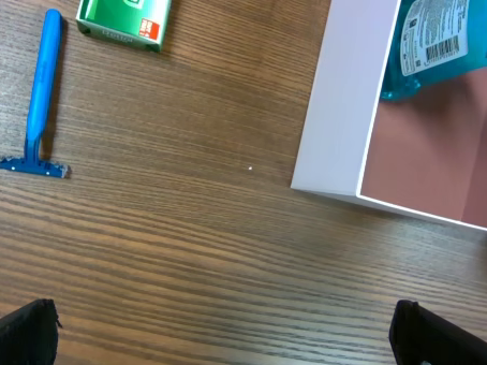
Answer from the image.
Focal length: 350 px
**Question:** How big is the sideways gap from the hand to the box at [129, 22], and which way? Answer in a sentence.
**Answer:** It's 2.5 inches to the left.

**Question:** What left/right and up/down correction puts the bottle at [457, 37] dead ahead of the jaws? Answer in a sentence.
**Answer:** Jog 5.9 inches to the right and 2.6 inches up.

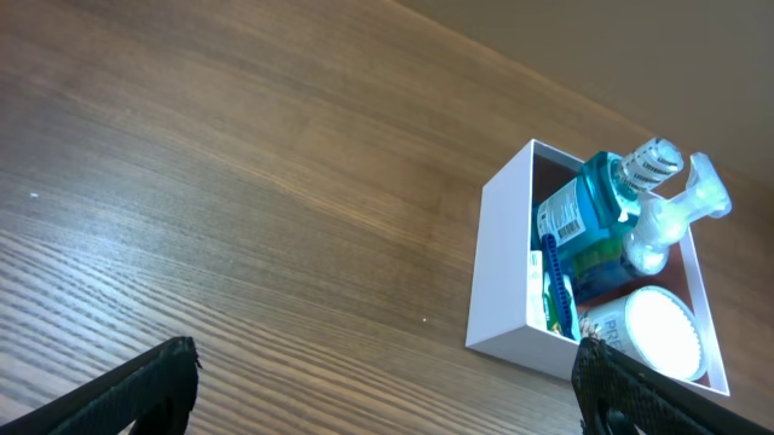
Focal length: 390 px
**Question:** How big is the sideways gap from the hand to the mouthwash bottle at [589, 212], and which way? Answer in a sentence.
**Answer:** It's 7.0 inches to the right.

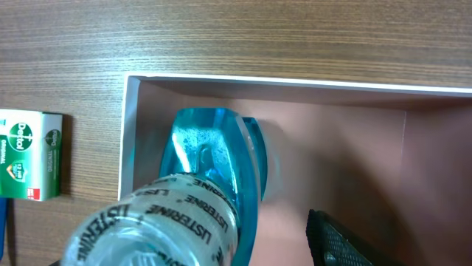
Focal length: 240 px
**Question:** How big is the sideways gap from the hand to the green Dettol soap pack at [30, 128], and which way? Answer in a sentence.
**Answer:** It's 7.6 inches to the left.

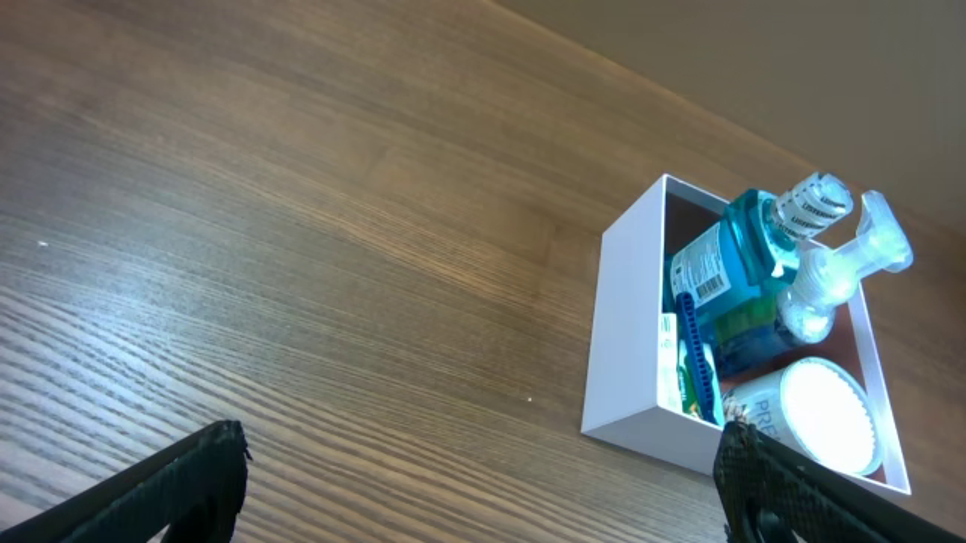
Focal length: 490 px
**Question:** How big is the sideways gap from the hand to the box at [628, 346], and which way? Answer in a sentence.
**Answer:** It's 3.9 inches to the right.

